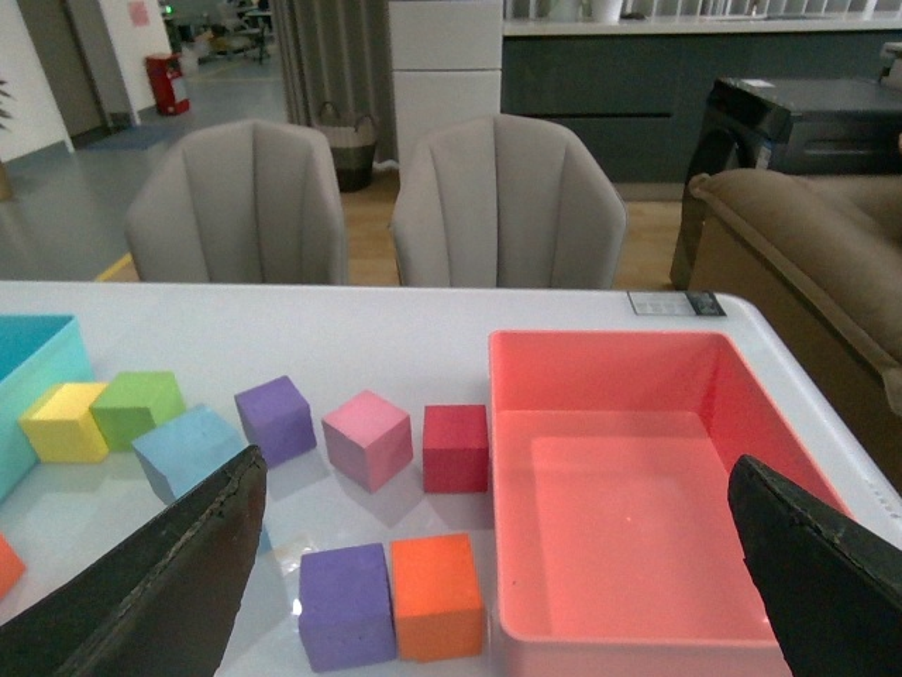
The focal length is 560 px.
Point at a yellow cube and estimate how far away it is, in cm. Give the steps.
Pixel: (61, 429)
Endpoints: (63, 384), (63, 461)
Size in pixels = 461 - 384 = 77 px
Real size ~ 8.1 cm
Depth = focal length * real size / size in pixels = 560 * 8.1 / 77 = 58.9 cm
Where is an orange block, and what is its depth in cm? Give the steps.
Pixel: (440, 610)
Endpoints: (394, 603), (479, 593)
Size in pixels = sqrt((479 - 394)**2 + (603 - 593)**2) = 86 px
Real size ~ 5.9 cm
Depth = focal length * real size / size in pixels = 560 * 5.9 / 86 = 38.4 cm
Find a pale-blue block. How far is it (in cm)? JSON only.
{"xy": [179, 452], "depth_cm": 47.6}
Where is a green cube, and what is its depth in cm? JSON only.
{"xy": [138, 401], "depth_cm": 56.8}
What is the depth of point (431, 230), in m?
1.089
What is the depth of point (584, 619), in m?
0.430
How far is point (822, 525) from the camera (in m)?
0.079
